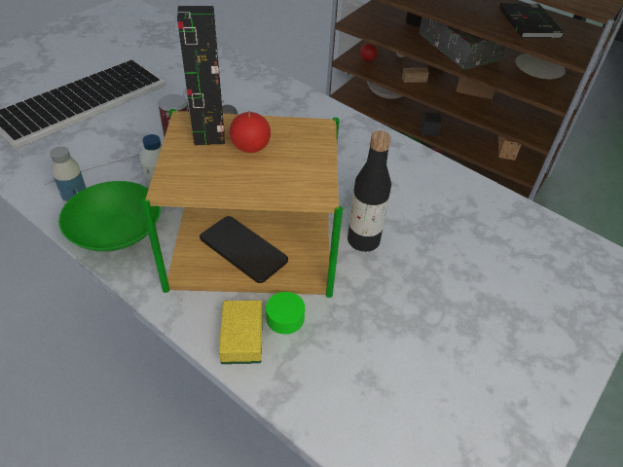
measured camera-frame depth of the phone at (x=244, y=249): 96 cm
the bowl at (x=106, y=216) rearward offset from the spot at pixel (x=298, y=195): 22 cm
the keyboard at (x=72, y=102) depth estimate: 123 cm
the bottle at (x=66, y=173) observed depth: 98 cm
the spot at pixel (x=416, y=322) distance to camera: 89 cm
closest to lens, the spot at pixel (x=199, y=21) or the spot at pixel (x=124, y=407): the spot at pixel (x=199, y=21)
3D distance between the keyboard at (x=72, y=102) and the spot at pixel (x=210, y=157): 55 cm
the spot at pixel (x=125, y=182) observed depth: 103 cm
